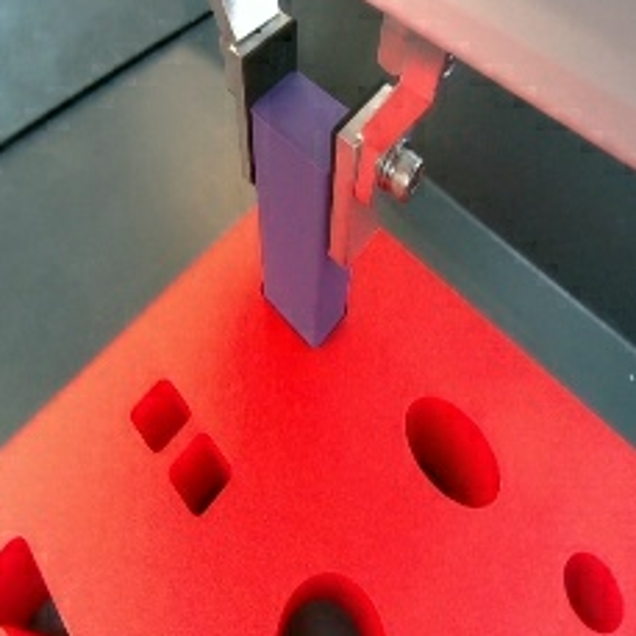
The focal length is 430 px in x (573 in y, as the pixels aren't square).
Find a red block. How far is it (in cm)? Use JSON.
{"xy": [215, 476], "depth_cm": 18.0}
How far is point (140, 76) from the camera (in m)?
0.343
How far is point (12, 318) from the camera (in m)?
0.245
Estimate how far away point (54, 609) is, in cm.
17.8
